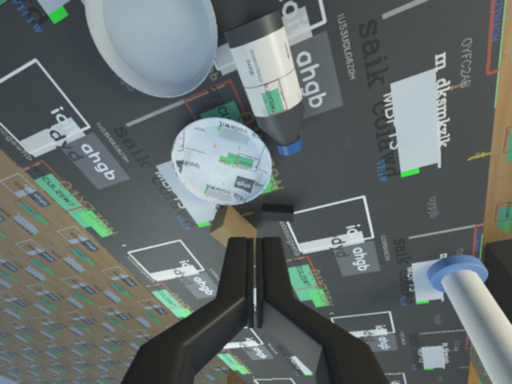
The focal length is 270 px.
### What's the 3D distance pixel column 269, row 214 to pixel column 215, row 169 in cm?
about 11.0 centimeters

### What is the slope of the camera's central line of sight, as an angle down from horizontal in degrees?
about 53°

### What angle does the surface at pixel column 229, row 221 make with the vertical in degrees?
about 0°

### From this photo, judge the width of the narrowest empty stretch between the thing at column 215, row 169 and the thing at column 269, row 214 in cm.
about 2.5 centimeters

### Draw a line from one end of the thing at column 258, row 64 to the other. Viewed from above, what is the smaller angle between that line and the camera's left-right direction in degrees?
about 70°

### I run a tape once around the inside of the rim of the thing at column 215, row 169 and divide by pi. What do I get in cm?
about 14.2 centimeters

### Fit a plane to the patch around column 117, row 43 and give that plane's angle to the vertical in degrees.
about 90°

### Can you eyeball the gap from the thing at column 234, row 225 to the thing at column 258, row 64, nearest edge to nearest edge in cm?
about 14.2 centimeters

